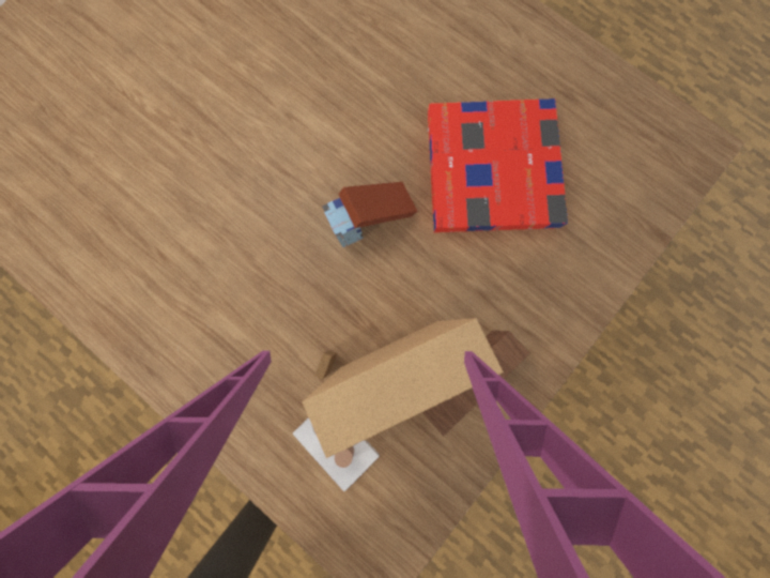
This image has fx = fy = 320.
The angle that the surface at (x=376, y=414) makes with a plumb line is 90 degrees.
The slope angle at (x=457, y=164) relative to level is 0 degrees.
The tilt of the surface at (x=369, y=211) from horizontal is 37 degrees.
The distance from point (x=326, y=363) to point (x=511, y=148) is 48 centimetres.
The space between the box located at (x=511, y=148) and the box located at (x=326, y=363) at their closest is 27 centimetres.
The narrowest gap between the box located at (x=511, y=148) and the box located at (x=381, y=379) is 16 centimetres.
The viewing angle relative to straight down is 6 degrees.
